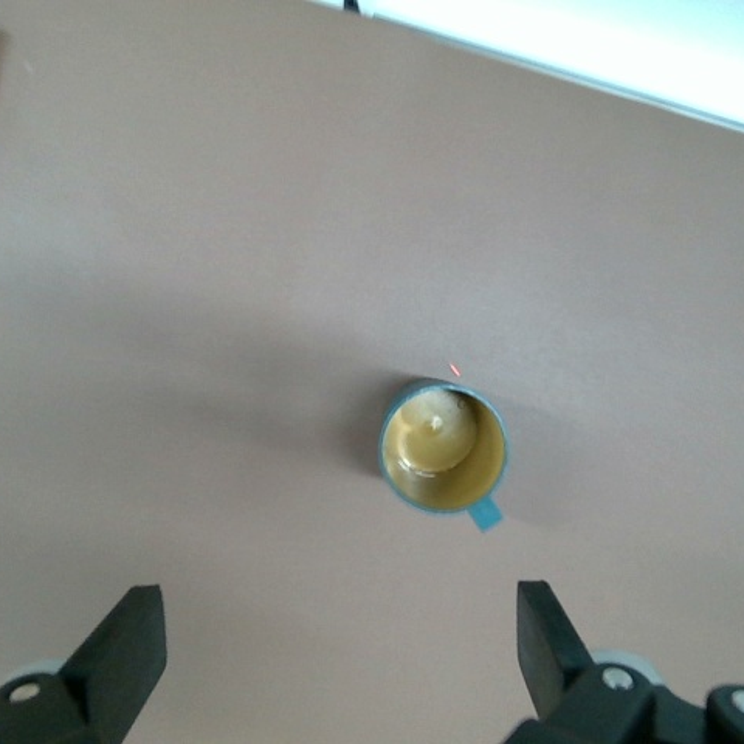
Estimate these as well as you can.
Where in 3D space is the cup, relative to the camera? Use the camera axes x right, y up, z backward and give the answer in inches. (1.9, -1.8, -18.3)
